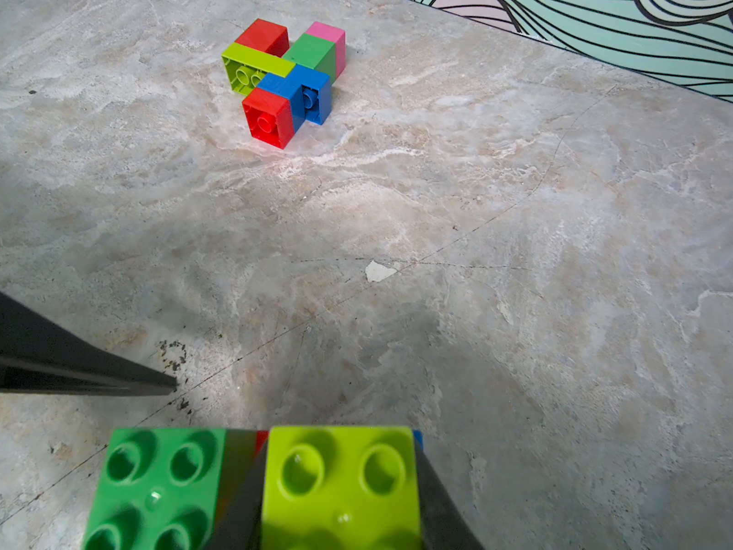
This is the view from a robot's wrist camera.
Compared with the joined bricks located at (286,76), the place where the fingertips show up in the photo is lower.
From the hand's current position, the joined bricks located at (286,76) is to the left.
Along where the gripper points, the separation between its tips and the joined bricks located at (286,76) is 0.23 metres.
